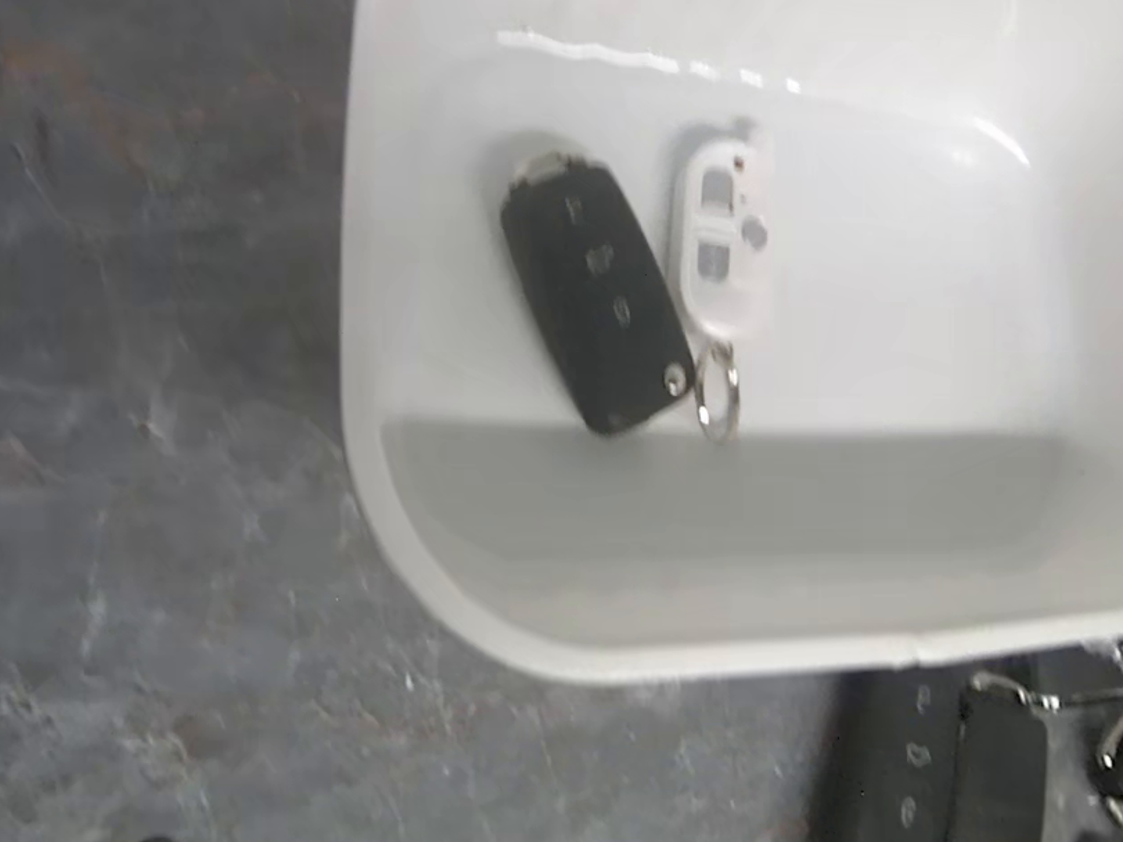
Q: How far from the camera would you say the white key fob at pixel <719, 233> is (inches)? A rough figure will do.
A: 10 inches
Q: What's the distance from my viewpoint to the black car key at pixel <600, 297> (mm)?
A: 231 millimeters
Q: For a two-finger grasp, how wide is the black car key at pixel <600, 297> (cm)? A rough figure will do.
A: 3 centimeters
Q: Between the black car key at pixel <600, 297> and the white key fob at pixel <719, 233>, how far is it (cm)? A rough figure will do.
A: 4 centimeters
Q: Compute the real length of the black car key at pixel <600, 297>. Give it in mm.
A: 66 millimeters
